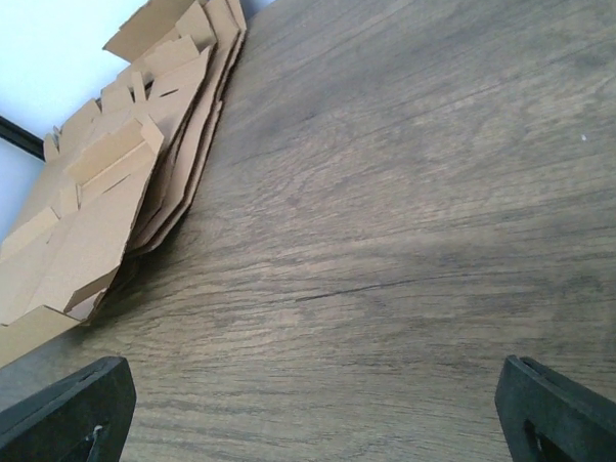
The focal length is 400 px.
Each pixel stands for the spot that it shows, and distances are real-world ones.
How distant is the point at (569, 95) from the point at (418, 122)?
=> 8.0 cm.
closer to camera: the point at (418, 122) or the point at (464, 418)?
=> The point at (464, 418).
What distance is the point at (569, 95) from the camera at?
=> 19.2 cm.
Find which of the point at (591, 290) and the point at (298, 33) lies farther from the camera.
=> The point at (298, 33).
How far from the point at (591, 290) is the point at (362, 71)?
=> 22.4 cm.
Are the camera and the point at (362, 71) less than 55 cm apart? (yes/no)
=> Yes.
Check whether the distance from the camera to the point at (469, 276) is below 9.7 cm. (yes/no)
=> No.
If you stretched a string from the point at (469, 276) straight to the point at (298, 33), how long would it be?
=> 32.8 cm.
